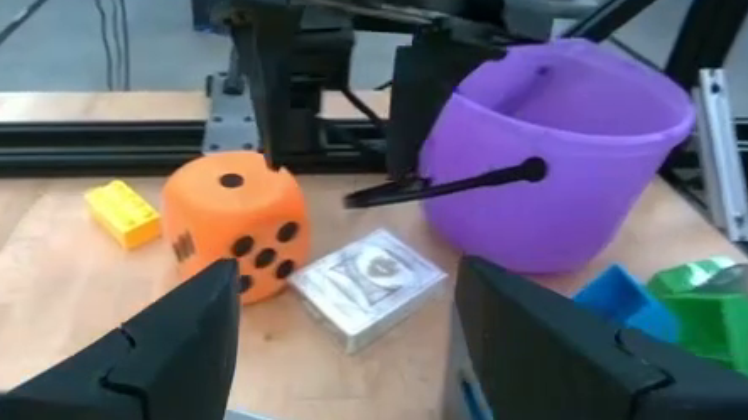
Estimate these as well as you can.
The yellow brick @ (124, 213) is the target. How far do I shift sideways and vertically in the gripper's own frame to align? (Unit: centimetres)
14.5 centimetres to the left, 11.6 centimetres down
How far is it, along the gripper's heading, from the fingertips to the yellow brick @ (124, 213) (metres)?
0.297 metres
